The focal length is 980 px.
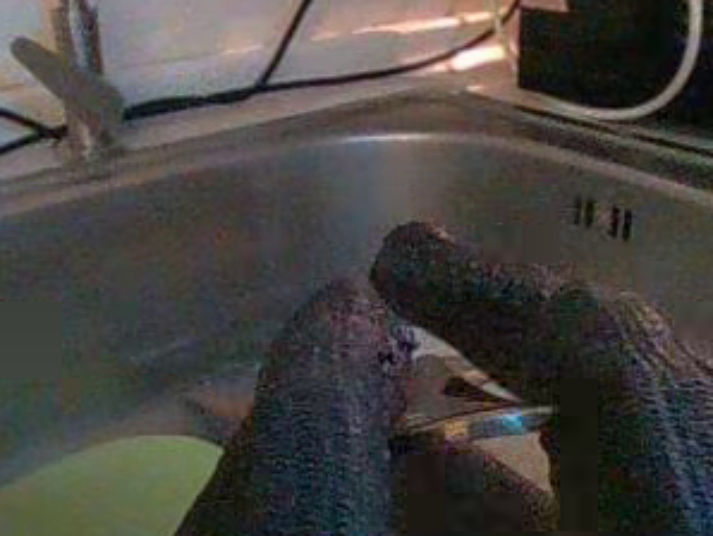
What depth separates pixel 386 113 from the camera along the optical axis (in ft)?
2.212

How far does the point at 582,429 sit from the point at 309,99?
2.080 feet

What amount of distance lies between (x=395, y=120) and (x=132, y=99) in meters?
0.179

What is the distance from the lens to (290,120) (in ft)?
2.150

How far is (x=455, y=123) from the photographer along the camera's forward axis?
25.90 inches

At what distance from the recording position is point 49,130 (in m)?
0.598

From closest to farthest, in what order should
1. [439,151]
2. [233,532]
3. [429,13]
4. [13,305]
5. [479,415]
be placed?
[233,532] → [479,415] → [13,305] → [439,151] → [429,13]

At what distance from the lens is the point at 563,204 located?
1.963ft

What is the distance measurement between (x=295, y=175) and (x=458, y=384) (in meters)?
0.529

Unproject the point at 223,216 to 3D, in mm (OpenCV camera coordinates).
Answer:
(-82, -32, 608)

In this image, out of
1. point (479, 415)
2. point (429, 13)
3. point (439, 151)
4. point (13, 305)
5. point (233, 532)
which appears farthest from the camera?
point (429, 13)

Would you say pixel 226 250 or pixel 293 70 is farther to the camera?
pixel 293 70

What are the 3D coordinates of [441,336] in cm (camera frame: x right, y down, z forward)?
(1.0, 0.8, 11.2)

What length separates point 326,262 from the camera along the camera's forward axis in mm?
651

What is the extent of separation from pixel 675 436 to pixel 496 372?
0.105ft

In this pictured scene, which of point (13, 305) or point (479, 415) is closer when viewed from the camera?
point (479, 415)

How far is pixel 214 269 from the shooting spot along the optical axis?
614 mm

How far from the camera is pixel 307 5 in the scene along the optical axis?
67.1cm

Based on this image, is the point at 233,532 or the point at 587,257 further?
the point at 587,257

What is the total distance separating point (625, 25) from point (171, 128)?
1.001 ft

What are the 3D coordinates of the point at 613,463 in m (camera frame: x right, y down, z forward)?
(0.020, 0.015, 0.075)

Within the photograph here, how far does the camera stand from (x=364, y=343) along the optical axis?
87mm

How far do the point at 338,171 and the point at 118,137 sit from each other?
14.3 centimetres
